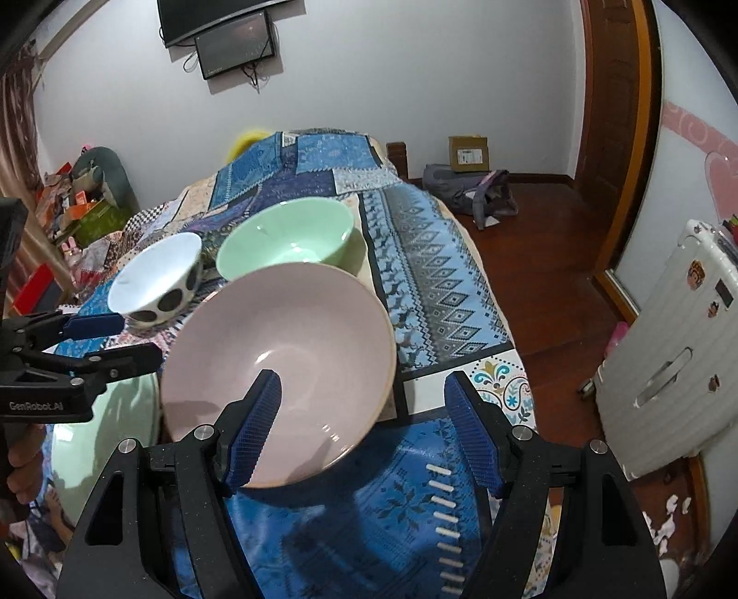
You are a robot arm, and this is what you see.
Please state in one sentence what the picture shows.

The picture shows robotic grippers near a group of dishes on a patterned cloth inside a room.

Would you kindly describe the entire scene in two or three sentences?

Several dishes, including a large pink one, a pale green one and a white one with dark spots, are on a blue patterned cloth in an indoor room. Black gripper jaws with blue ridged pads are in the foreground, and part of another gripper is visible on the left. A pale suitcase stands on the right, while a cardboard box sits on top of a grey item near the far wall.

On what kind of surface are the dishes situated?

A blue patterned patchwork cloth

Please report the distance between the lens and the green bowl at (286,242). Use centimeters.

Close to 32.7 cm.

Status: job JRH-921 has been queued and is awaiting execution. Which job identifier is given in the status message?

The job identifier given is JRH-921.

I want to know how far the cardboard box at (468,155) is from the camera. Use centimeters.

That's 119.6 cm.

